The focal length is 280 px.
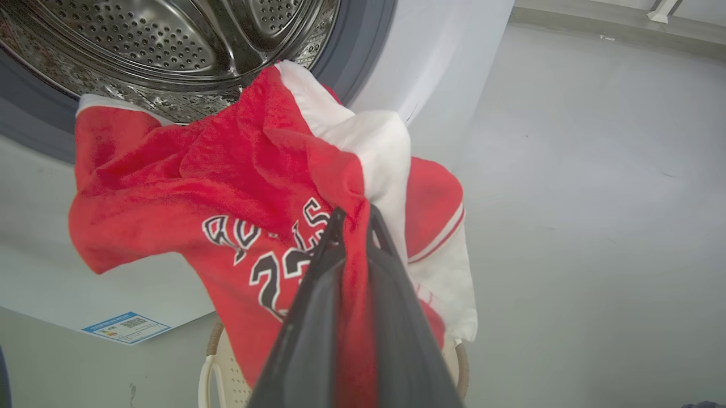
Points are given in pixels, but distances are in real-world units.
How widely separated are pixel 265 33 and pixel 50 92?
420mm

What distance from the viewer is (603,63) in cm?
106.3

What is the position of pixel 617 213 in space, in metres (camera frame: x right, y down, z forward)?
(0.592, 0.041, 0.622)

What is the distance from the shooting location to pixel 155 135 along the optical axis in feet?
0.688

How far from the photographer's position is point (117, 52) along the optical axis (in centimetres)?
48.0

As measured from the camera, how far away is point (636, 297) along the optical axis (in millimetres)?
506

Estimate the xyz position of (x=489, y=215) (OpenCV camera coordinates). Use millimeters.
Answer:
(297, 44, 644)

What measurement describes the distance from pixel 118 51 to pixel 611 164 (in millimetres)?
1142

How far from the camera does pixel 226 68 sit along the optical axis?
0.588 metres

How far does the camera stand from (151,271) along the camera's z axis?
340 mm

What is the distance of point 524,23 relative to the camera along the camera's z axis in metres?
1.315

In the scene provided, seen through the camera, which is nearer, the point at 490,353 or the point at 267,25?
the point at 490,353

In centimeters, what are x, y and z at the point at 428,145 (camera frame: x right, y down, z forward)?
(9.5, -7.1, 39.1)

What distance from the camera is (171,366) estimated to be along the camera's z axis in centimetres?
46.6

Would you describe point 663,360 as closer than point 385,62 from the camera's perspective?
No

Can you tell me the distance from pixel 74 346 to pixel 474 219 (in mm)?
827

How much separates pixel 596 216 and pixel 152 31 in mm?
992

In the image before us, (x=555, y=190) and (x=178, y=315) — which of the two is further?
(x=555, y=190)

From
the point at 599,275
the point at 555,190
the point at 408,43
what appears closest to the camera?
the point at 408,43

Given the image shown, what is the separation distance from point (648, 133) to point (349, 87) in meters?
0.997

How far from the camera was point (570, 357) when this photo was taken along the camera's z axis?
1.492 ft

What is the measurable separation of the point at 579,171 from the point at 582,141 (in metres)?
0.136

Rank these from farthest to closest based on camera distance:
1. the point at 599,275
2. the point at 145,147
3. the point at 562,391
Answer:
1. the point at 599,275
2. the point at 562,391
3. the point at 145,147
